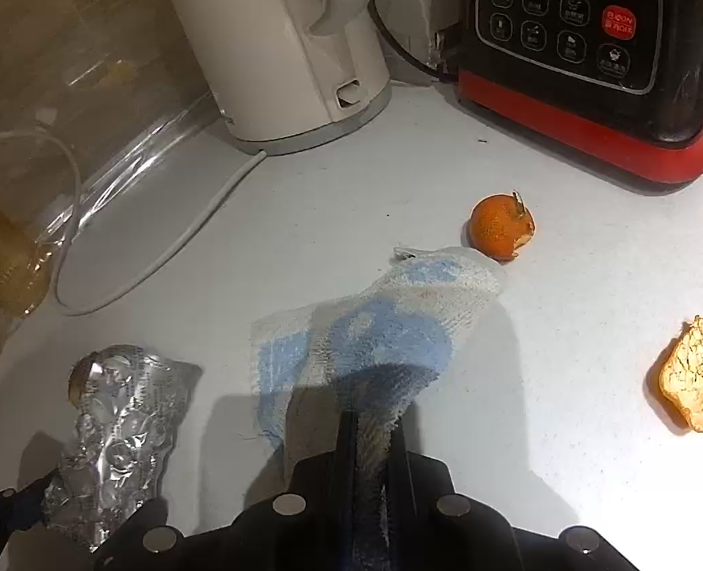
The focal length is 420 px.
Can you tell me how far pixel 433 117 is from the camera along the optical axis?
0.983ft

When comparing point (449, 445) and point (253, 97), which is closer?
point (449, 445)

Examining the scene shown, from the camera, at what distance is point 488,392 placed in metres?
0.165

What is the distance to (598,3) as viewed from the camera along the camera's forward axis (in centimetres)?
15.2

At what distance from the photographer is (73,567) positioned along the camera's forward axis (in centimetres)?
15.6

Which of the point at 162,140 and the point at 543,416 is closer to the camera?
the point at 543,416

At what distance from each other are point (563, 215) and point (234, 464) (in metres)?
0.216

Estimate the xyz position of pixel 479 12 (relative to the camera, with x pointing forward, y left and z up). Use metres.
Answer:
(0.224, -0.081, 0.183)

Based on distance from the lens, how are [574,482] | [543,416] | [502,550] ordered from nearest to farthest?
[502,550], [574,482], [543,416]

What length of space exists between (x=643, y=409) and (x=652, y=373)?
0.059ft

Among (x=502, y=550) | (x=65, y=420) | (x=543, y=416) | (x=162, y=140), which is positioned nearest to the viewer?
(x=502, y=550)

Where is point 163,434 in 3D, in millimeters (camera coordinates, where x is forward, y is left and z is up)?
(185, 96, -73)

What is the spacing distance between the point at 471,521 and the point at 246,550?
0.043 m

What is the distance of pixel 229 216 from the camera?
0.949 ft

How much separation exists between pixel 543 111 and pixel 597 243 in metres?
0.093

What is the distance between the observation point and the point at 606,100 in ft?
0.605

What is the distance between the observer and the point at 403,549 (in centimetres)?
6.8

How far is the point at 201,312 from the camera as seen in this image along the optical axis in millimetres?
240

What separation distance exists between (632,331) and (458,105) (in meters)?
0.222

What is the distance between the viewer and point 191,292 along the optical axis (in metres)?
0.252

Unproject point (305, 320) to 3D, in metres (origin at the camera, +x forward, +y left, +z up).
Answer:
(0.213, 0.024, -0.018)

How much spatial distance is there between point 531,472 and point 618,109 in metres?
0.195
